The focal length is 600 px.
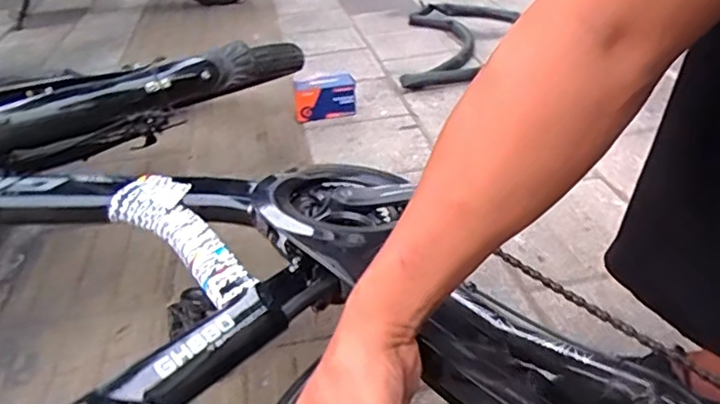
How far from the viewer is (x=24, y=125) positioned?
32.69 inches

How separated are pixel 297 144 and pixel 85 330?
1.939 feet

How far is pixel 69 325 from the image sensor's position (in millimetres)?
858

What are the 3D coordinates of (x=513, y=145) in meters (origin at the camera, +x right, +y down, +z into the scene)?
(0.092, -0.034, 0.359)

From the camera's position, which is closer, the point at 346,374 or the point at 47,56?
the point at 346,374

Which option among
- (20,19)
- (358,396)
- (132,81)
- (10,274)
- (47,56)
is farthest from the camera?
(20,19)

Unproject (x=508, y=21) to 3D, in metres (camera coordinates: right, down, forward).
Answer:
(0.450, -0.547, 1.810)

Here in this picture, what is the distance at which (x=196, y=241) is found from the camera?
0.659 m

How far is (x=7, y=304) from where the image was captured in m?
0.899

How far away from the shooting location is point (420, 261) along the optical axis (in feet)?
1.300

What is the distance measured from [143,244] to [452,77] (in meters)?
0.837

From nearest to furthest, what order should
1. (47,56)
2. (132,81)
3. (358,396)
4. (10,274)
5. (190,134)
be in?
(358,396)
(132,81)
(10,274)
(190,134)
(47,56)

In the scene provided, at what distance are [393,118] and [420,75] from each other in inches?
8.47

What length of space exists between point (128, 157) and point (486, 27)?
106.4cm

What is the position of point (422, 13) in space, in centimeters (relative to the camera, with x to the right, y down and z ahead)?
(19.7, -59.7, 189.3)

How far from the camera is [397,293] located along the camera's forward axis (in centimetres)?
40.1

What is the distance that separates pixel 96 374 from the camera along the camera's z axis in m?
0.782

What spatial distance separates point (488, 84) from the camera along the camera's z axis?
36.2cm

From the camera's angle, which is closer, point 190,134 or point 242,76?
point 242,76

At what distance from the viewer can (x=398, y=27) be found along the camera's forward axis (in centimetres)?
189.4

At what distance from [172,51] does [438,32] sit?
87.5 cm

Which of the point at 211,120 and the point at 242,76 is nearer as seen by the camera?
the point at 242,76

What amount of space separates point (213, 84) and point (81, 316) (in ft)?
1.280
